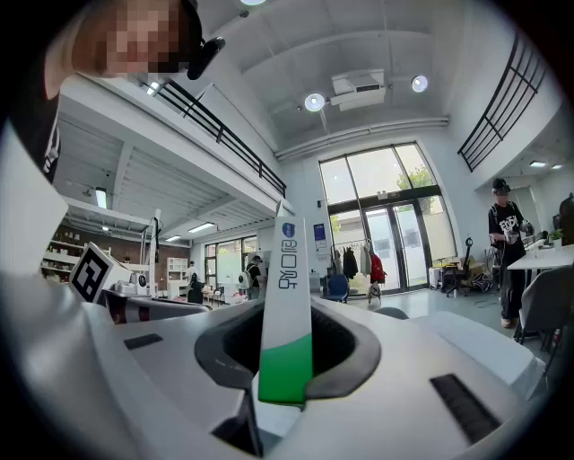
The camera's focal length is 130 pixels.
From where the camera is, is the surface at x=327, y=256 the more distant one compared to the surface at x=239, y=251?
No.
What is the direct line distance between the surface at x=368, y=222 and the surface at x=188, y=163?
Approx. 4.02 meters.
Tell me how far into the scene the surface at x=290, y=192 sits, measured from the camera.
Approx. 4.20 meters.
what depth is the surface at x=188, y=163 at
Approx. 1.36 meters.
